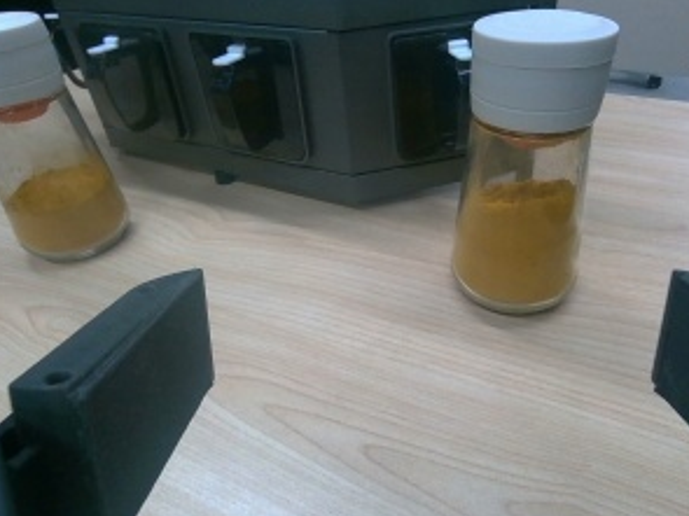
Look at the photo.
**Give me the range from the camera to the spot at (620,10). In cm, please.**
Around 129.2 centimetres.

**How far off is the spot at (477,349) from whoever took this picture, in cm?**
I'd estimate 25.2 centimetres.

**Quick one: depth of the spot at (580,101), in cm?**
Maybe 20.3 centimetres.

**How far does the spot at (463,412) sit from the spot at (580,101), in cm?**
~14.2 centimetres

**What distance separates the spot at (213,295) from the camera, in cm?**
Estimated at 31.2 centimetres.

